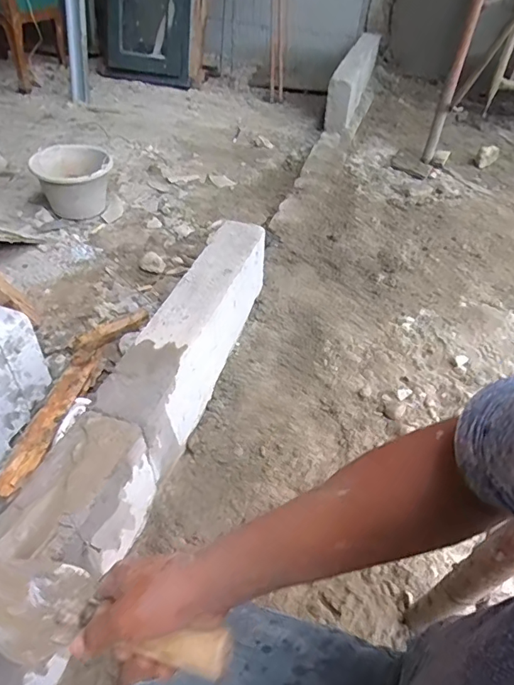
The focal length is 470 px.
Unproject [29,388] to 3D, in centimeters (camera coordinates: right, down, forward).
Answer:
(-44.0, 8.8, 90.7)

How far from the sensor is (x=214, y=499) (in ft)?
2.803

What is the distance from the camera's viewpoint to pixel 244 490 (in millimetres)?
879

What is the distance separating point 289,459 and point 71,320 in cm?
64.7

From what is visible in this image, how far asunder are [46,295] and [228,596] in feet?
3.508

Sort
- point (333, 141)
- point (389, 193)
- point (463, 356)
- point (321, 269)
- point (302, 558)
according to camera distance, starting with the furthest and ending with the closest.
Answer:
point (333, 141) > point (389, 193) > point (321, 269) > point (463, 356) > point (302, 558)

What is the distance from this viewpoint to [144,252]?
1407 mm

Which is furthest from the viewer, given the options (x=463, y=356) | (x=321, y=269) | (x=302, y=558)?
(x=321, y=269)

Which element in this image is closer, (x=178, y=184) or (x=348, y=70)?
(x=178, y=184)

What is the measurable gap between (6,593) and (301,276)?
1062mm

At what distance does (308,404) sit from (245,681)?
60.4cm

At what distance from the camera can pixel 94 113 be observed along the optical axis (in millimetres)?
2167

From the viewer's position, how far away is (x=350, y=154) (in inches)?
79.83

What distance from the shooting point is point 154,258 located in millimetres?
1342

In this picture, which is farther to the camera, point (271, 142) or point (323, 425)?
point (271, 142)

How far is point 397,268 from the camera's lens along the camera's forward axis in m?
1.426

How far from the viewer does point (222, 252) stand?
1022 millimetres

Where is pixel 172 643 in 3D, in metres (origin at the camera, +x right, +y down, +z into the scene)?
(-0.067, 0.240, 0.374)

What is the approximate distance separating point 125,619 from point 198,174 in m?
1.653

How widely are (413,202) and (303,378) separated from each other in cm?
103.6

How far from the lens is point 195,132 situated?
2130 mm

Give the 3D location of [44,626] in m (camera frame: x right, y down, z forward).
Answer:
(-0.195, 0.261, 0.432)

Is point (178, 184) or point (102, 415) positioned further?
point (178, 184)
